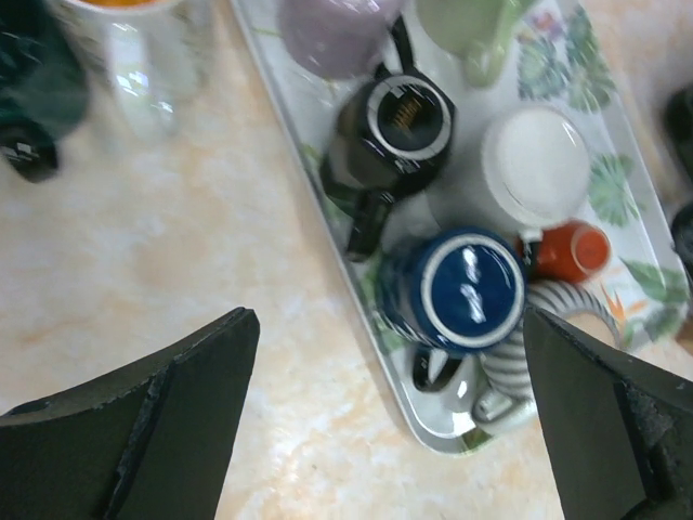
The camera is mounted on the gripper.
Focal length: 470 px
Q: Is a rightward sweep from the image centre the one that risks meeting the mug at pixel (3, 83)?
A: no
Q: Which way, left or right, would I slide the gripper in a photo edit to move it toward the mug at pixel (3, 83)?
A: left
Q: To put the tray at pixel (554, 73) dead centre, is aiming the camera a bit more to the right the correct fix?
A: yes
